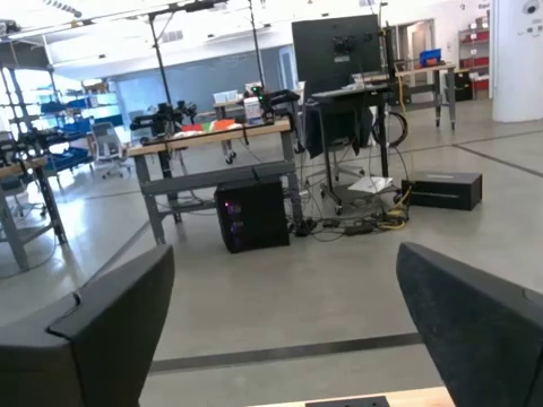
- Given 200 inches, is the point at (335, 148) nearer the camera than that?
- yes
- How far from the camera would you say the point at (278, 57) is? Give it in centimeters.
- Maybe 478.5 centimeters.
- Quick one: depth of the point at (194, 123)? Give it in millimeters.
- It's 3189 millimeters away.
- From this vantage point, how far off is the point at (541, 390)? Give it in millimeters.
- About 63 millimeters from the camera.
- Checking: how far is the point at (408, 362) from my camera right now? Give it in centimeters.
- The camera is 143.4 centimeters from the point at (408, 362).
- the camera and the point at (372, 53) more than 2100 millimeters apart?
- yes
